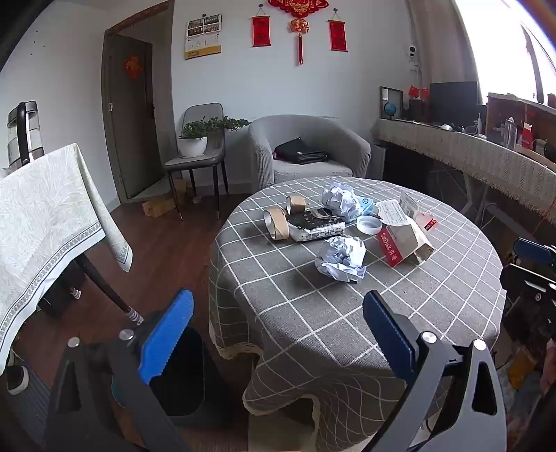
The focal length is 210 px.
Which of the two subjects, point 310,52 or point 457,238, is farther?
point 310,52

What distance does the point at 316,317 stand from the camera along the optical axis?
0.174m

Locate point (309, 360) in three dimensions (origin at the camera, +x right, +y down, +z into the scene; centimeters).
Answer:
(2.7, 10.5, 15.0)

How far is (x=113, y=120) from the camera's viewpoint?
153.8 cm

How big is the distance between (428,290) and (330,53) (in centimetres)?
184.4

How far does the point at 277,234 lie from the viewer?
0.857 ft

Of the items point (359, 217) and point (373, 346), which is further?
point (359, 217)

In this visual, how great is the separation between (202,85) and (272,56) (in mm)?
619

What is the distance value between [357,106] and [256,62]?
0.894 metres

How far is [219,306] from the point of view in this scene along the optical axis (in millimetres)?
253

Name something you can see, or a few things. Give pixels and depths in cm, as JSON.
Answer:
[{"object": "round table", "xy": [348, 313], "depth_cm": 17.6}]

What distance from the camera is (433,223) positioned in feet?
0.895

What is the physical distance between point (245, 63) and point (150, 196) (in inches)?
63.15

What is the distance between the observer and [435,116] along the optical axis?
1223 millimetres

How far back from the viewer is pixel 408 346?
2.39 inches

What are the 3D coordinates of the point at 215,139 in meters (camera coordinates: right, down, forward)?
(-0.466, -0.696, 1.494)

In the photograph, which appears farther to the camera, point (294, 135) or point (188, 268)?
point (294, 135)

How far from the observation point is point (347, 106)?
4.833 feet
